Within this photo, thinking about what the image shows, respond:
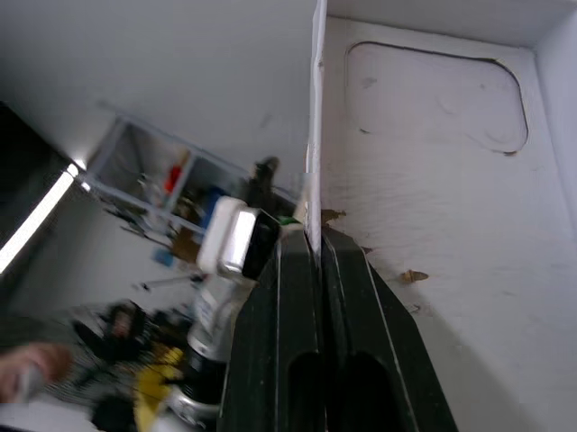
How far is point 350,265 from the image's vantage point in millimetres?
73

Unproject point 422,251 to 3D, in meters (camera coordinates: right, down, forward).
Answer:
(0.046, 0.013, 0.119)

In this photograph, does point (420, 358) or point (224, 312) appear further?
point (224, 312)

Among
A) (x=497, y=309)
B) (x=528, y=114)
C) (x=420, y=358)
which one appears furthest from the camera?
(x=528, y=114)

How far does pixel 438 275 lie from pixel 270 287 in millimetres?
69

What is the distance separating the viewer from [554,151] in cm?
15.0

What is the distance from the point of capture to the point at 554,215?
0.137m

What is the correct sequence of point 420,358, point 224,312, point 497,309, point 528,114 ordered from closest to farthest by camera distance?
point 420,358 < point 497,309 < point 528,114 < point 224,312

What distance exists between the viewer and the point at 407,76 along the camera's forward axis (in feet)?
0.493

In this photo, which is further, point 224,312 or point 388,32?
point 224,312

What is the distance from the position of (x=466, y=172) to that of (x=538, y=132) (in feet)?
0.153

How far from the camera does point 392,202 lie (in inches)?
4.93

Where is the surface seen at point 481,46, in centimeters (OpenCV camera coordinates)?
(9.1, -7.7, 16.3)

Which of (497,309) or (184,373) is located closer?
(497,309)

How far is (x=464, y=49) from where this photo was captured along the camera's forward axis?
6.32 inches

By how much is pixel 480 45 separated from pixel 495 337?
0.131 m

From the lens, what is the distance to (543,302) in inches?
4.66

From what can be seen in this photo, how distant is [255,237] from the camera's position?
7.75 inches

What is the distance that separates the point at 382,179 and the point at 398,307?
0.070 m

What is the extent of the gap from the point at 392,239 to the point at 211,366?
0.815 feet

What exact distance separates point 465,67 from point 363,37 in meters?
0.047

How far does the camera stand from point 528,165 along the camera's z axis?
5.70 inches

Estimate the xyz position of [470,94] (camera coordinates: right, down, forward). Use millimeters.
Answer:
(80, -51, 152)
